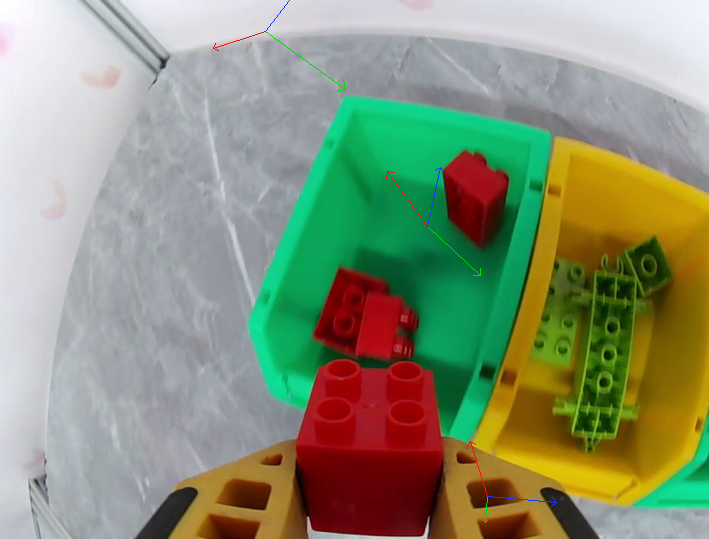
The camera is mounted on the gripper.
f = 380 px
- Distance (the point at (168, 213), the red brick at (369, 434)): 32.8 cm.
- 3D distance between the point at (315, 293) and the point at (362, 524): 15.2 cm.
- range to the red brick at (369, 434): 7.3 cm.
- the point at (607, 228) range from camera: 20.3 cm.
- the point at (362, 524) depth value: 7.7 cm.
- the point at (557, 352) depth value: 19.1 cm.
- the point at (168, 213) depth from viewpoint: 32.3 cm.
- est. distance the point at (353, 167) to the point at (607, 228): 17.1 cm.
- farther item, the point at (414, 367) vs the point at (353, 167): The point at (353, 167).
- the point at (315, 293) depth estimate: 21.8 cm.
